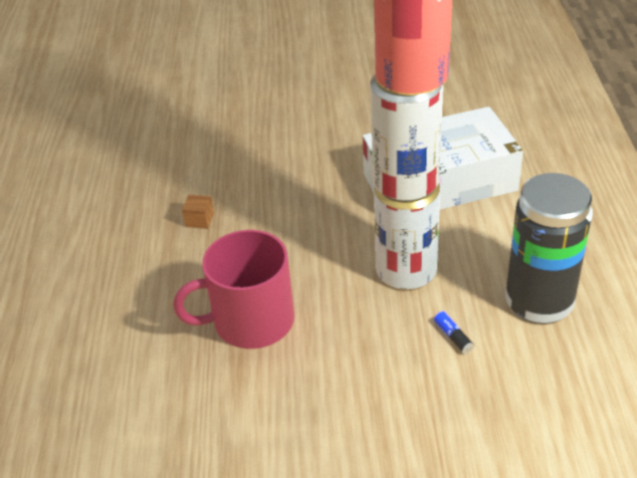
Operator: I'd like to know which is nearer the camera: the spot at x=530, y=77 or the battery seen at x=454, y=333.
Robot: The battery seen at x=454, y=333.
Operator: Measured from the camera, is the spot at x=542, y=180 farther than the spot at x=596, y=226? (yes/no)
Robot: No.
Operator: Is the jar seen at x=547, y=246 less than 0.4 metres from the camera? (yes/no)
Robot: No.
Operator: Is the spot at x=320, y=277 more remote from the camera than the spot at x=108, y=179? (yes/no)
Robot: No.
Operator: How far does the can seen at x=406, y=239 lie from the point of view of this shot?
Robot: 0.904 metres.
